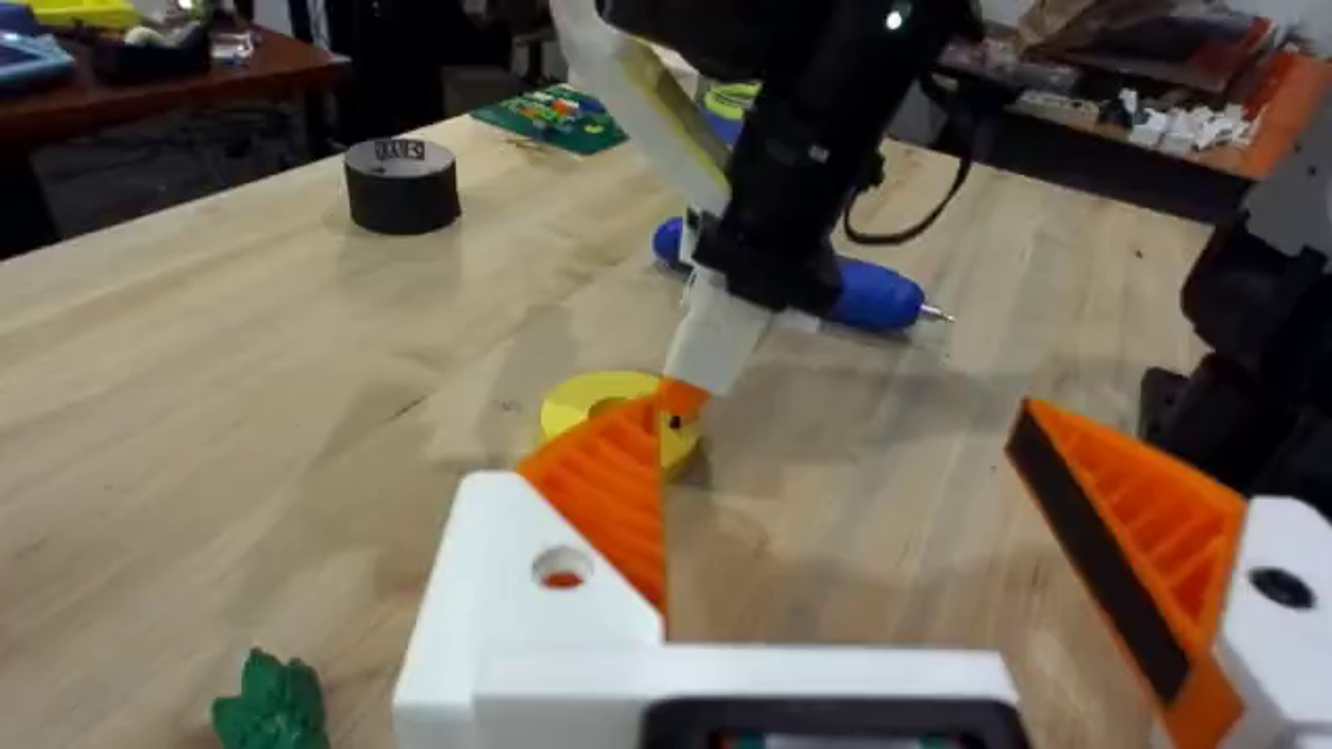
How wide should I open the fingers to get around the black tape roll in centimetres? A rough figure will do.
About 8 centimetres
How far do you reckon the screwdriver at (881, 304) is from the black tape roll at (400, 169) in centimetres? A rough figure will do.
About 38 centimetres
